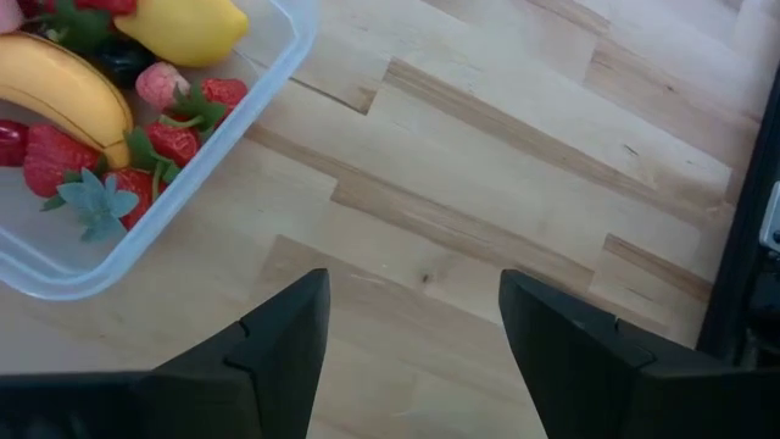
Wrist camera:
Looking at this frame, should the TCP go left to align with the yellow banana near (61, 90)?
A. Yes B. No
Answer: A. Yes
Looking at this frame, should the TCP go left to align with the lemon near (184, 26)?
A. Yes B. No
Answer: A. Yes
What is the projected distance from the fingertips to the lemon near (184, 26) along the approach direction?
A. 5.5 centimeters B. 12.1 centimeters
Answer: B. 12.1 centimeters
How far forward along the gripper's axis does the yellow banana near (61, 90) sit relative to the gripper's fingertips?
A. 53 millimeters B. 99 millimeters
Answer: B. 99 millimeters
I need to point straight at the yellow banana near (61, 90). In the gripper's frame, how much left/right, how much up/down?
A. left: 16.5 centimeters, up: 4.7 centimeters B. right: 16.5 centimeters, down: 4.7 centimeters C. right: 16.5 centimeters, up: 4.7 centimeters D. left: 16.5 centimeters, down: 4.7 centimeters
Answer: A. left: 16.5 centimeters, up: 4.7 centimeters
